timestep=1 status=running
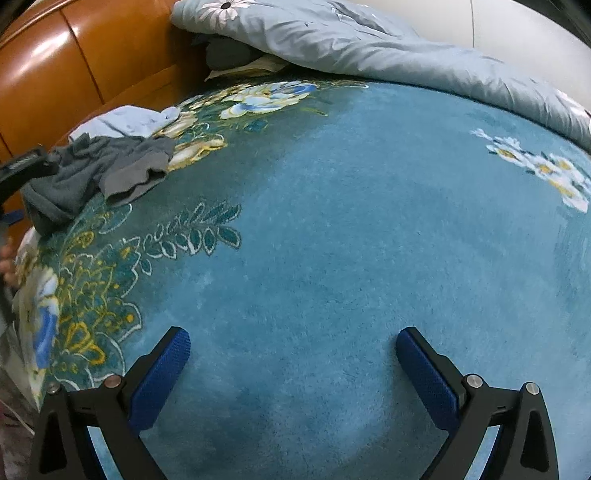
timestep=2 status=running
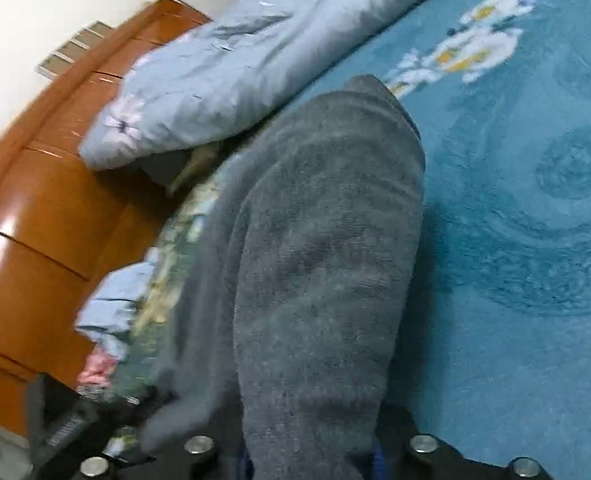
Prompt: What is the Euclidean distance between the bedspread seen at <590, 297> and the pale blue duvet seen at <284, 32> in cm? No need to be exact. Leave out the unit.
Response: 69

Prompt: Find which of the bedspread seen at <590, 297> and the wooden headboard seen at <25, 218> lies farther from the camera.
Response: wooden headboard

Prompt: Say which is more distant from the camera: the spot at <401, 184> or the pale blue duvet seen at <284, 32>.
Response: pale blue duvet seen at <284, 32>

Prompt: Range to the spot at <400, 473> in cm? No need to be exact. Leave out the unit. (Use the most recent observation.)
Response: 6

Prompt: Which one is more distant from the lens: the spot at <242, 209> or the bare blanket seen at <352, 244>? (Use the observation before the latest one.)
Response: spot at <242, 209>

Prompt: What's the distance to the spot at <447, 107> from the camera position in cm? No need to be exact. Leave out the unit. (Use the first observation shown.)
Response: 28

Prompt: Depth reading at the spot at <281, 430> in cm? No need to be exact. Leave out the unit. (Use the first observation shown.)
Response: 8

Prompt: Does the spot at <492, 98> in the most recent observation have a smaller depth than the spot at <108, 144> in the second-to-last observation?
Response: yes

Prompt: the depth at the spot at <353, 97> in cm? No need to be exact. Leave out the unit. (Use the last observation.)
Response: 13

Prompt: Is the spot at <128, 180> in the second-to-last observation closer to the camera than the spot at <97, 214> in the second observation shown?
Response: yes

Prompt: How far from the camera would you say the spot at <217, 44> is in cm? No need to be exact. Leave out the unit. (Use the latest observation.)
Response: 74

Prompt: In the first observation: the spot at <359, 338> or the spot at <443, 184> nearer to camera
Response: spot at <359, 338>

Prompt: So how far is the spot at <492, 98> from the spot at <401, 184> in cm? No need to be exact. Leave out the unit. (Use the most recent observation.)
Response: 14

